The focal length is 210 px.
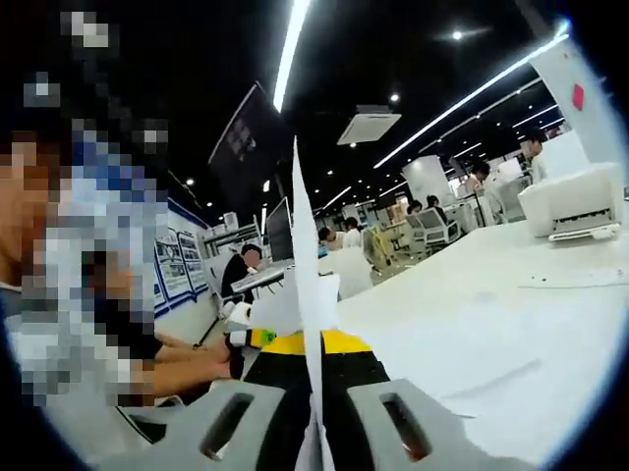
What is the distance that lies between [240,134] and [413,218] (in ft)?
10.140

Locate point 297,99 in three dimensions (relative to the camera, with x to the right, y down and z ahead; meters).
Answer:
(-0.246, -1.861, 2.304)

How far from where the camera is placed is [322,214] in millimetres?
4583

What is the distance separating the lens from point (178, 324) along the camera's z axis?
6.838 feet

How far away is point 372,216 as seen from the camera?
465.9 cm

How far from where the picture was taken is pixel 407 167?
5.006m

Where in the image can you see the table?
(511, 343)

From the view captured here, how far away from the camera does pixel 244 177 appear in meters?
0.871

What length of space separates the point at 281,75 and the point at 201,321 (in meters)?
3.640

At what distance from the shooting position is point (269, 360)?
79 millimetres

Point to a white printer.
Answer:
[572, 201]

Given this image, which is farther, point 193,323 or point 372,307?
point 193,323

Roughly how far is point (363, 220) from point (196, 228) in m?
3.839

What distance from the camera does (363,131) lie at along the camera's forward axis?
10.139 feet

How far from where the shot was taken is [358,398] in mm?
48

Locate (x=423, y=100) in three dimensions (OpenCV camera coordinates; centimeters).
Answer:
(187.7, -241.2, 264.4)

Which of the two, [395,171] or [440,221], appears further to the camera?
[395,171]

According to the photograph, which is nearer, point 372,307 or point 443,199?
point 372,307

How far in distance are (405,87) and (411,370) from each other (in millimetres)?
3504
